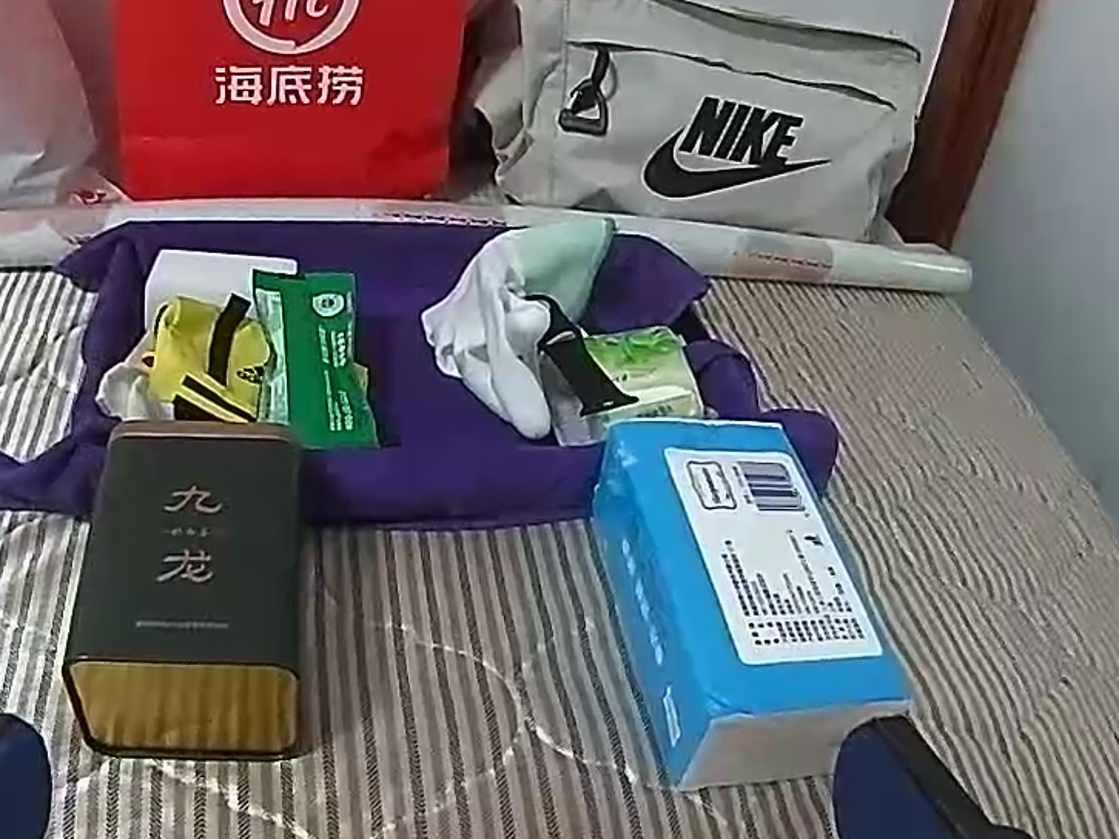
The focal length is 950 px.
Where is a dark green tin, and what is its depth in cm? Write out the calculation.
Location: (190, 586)
Edge pixels: (74, 591), (301, 591)
Size in the image = 301 - 74 = 227 px
Real size ≈ 7.9 cm
Depth = focal length × real size / size in the image = 950 × 7.9 / 227 = 33.1 cm
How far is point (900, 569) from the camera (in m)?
0.45
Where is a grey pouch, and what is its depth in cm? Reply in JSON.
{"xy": [703, 122], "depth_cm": 60.7}
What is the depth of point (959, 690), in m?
0.39
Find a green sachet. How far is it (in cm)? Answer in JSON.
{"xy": [319, 352], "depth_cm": 45.8}
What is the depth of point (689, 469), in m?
0.39
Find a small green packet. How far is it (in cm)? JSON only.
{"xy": [649, 369], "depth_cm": 48.7}
